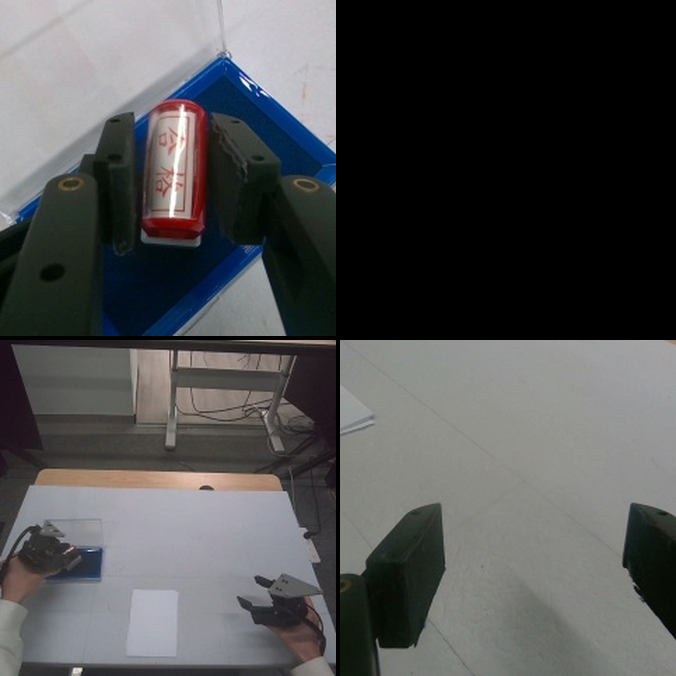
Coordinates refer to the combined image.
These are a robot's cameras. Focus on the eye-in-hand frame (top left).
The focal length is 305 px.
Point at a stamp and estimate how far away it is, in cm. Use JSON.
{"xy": [173, 171], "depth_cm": 9.7}
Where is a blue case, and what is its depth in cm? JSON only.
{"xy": [303, 153], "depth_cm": 14.2}
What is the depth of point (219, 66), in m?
0.155
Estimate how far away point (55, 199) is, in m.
0.071
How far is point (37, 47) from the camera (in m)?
0.186
